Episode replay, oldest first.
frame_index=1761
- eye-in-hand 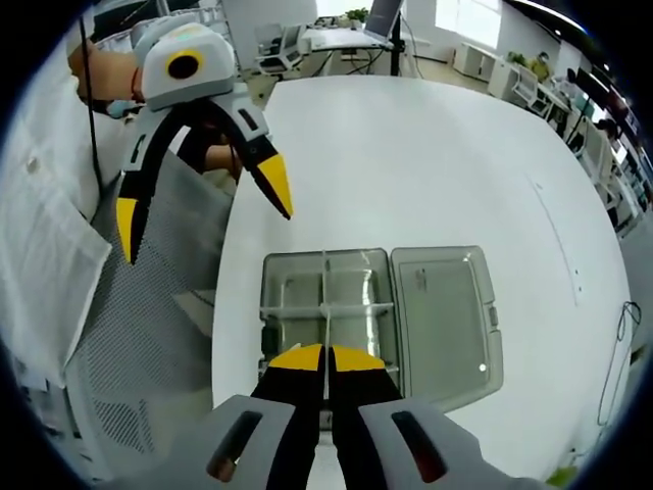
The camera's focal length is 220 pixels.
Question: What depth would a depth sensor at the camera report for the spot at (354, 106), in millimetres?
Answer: 403 millimetres.

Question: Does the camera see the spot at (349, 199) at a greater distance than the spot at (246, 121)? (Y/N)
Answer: Y.

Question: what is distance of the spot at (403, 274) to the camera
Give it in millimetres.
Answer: 201 millimetres.

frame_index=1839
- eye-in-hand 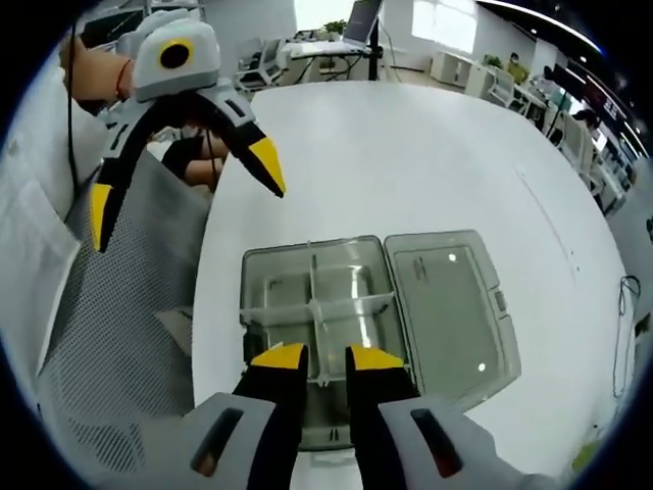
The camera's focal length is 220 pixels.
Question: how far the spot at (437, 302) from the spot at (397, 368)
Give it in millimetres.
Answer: 110 millimetres.

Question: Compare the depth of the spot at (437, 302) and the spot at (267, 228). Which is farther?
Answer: The spot at (267, 228).

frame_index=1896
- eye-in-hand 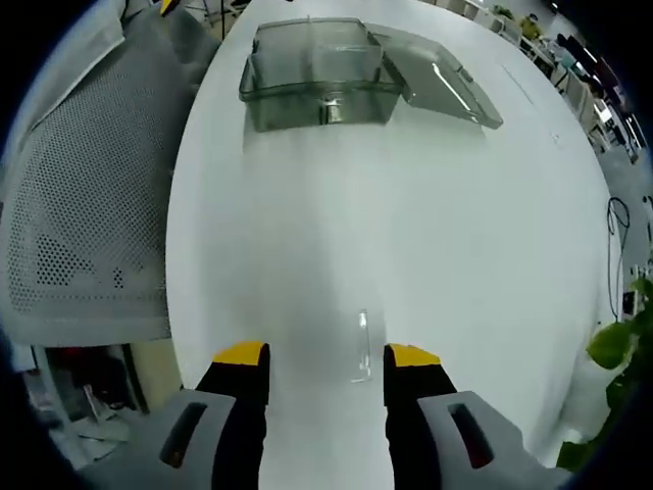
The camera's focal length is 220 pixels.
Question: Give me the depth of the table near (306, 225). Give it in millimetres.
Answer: 140 millimetres.

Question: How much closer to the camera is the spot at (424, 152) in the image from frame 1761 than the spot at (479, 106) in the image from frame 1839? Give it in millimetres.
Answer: 173 millimetres.

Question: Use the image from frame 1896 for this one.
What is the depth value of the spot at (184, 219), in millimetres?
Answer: 139 millimetres.

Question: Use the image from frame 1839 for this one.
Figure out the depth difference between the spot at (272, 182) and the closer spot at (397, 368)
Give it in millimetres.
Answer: 74 millimetres.

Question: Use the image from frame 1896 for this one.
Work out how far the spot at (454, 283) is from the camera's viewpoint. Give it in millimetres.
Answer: 134 millimetres.

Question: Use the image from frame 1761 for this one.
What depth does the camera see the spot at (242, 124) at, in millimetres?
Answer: 142 millimetres.

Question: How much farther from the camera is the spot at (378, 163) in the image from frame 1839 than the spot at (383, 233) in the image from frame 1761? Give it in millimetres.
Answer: 41 millimetres.

